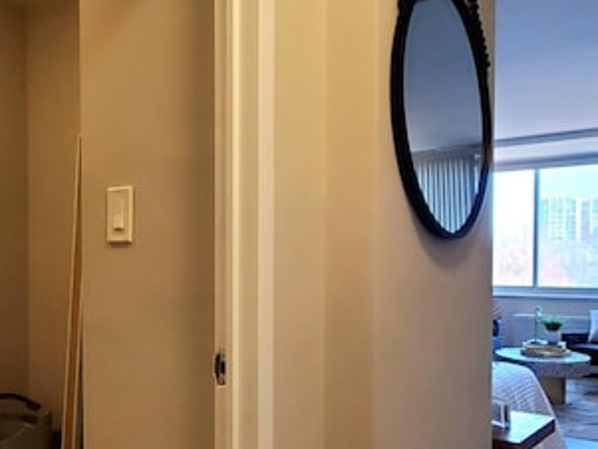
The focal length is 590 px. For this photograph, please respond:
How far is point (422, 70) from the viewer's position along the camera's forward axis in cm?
139

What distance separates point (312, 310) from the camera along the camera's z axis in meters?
1.21

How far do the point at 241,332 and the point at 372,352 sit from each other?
27 centimetres

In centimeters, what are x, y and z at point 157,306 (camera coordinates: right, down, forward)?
(-32, 19, 129)

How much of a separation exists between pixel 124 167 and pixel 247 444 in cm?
70

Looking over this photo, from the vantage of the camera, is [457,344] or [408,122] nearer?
[408,122]

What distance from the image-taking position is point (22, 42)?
9.55 feet

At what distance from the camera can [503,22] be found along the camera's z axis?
3.43 meters

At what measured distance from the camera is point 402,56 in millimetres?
1284

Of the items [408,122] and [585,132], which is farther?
[585,132]

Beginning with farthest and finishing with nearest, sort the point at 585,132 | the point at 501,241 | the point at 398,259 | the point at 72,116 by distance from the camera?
the point at 501,241 > the point at 585,132 > the point at 72,116 > the point at 398,259

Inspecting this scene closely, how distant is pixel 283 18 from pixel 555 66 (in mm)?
3504

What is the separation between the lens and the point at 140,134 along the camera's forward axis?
4.45 ft

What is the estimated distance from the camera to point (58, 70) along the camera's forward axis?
9.13 feet

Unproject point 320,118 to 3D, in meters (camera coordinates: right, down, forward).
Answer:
(0.04, -0.22, 1.26)

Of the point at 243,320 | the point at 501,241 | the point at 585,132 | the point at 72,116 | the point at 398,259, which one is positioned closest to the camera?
the point at 243,320

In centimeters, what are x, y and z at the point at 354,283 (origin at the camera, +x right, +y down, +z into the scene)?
(11, 12, 119)

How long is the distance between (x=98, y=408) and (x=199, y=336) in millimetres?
401

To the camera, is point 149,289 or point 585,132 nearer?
point 149,289

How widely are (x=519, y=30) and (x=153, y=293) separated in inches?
118

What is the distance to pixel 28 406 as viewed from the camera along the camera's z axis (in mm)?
2705

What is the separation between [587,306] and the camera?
6.91m

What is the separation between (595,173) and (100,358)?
686cm
